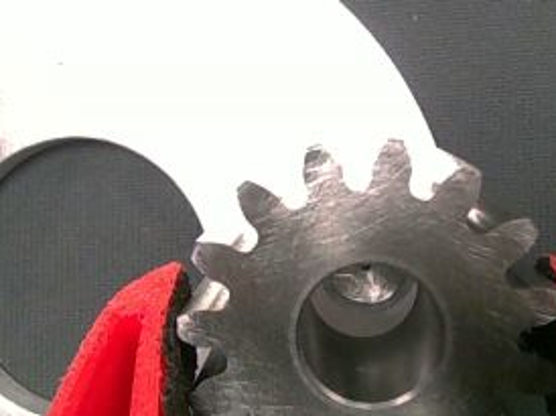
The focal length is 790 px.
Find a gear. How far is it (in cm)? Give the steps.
Location: (374, 315)
Endpoints: (199, 290), (548, 374)
Size in the image = √((548 - 199)² + (374 - 290)²) = 359 px
Real size ≈ 3.8 cm
Depth = focal length × real size / size in the image = 790 × 3.8 / 359 = 8.4 cm
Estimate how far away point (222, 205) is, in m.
0.137
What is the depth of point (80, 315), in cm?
14.5
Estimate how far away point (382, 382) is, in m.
0.083
